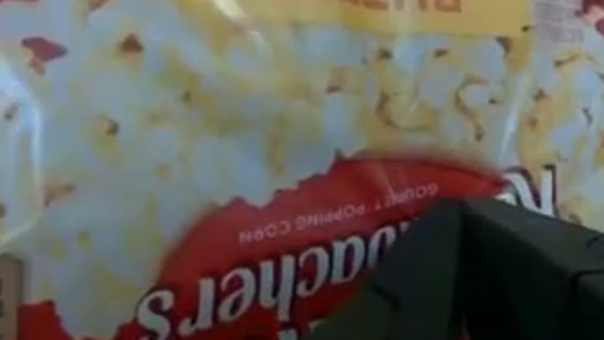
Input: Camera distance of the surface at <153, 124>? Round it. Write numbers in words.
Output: Ten centimetres.
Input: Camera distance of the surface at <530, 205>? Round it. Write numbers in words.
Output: Eleven centimetres.
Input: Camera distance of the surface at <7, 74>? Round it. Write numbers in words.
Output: Nine centimetres.
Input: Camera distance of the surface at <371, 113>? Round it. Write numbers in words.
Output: Ten centimetres.
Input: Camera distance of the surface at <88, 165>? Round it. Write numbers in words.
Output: Nine centimetres.
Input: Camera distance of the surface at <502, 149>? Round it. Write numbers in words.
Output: Eleven centimetres.
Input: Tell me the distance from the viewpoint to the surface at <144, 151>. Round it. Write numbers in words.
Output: Ten centimetres.
